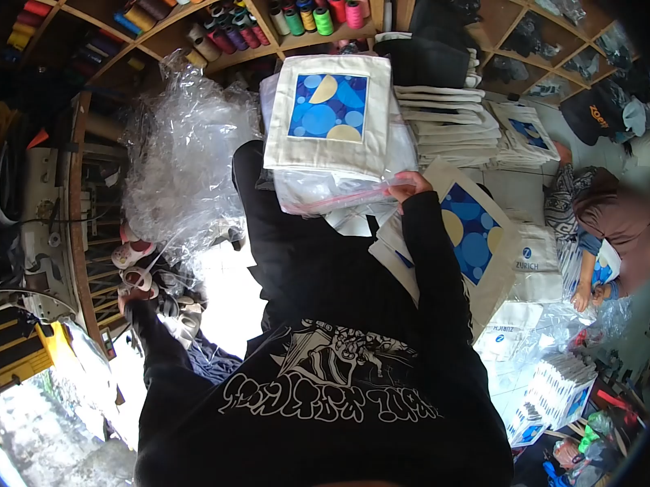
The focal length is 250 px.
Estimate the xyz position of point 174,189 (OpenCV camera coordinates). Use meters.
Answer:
(-0.491, -0.180, 0.700)

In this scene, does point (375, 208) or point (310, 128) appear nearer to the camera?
point (310, 128)

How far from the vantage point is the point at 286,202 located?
489 millimetres

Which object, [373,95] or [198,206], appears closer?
[373,95]

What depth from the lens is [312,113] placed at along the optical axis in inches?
18.48

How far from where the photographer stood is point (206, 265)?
1.082 meters

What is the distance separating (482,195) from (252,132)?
24.13 inches

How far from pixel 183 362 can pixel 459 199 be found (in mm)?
640

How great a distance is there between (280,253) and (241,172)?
0.694ft

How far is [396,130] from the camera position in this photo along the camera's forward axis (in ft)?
1.502

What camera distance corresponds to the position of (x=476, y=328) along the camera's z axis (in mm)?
391

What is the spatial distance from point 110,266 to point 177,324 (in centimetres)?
49.0

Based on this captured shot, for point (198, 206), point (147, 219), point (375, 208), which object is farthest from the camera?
point (375, 208)

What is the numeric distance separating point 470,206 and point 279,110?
45.3cm

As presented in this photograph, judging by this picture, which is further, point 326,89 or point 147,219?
point 147,219

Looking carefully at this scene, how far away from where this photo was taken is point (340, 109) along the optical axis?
17.94 inches

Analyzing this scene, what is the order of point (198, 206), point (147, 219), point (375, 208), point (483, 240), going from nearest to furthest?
point (483, 240), point (198, 206), point (147, 219), point (375, 208)

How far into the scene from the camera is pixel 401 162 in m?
0.470

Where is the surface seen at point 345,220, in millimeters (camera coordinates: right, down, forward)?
(81, -94, 996)

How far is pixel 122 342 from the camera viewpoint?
4.073 feet

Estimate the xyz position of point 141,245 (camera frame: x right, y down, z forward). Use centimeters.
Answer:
(-76.3, 0.6, 84.1)

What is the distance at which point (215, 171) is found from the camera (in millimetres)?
664

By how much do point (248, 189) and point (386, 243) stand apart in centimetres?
29.8
